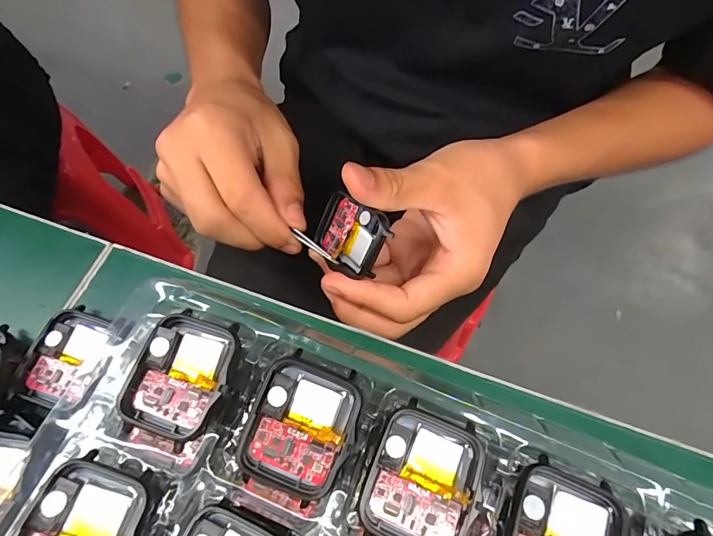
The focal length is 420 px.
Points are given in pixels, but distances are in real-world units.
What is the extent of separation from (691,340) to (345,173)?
3.222 feet

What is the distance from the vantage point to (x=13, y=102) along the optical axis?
53.9 cm

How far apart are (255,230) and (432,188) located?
9.5 centimetres

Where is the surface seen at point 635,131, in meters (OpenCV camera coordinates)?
(0.190, -0.093, 0.283)

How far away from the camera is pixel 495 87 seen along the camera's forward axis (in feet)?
1.068

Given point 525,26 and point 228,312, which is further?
point 525,26

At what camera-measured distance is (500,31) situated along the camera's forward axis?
0.280m

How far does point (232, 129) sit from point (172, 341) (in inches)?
4.46

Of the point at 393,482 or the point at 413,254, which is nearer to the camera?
the point at 393,482

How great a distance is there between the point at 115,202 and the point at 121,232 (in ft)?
0.192

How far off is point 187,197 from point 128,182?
3.421ft

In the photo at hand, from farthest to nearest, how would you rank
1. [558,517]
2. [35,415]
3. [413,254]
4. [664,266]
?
[664,266] > [413,254] > [35,415] > [558,517]

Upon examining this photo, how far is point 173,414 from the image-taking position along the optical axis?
0.153m

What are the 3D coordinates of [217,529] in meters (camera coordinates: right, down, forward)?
(-0.047, 0.089, 0.141)

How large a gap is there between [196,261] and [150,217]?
0.520ft

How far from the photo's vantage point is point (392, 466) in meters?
0.147

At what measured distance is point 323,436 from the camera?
15.1 centimetres

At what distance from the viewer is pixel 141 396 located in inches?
6.20

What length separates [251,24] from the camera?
1.173 ft

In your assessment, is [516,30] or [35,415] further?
[516,30]

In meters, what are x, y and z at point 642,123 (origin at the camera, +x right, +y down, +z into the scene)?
(0.195, -0.099, 0.284)

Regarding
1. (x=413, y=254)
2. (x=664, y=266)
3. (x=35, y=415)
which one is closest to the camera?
(x=35, y=415)

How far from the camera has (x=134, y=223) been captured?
33.87 inches
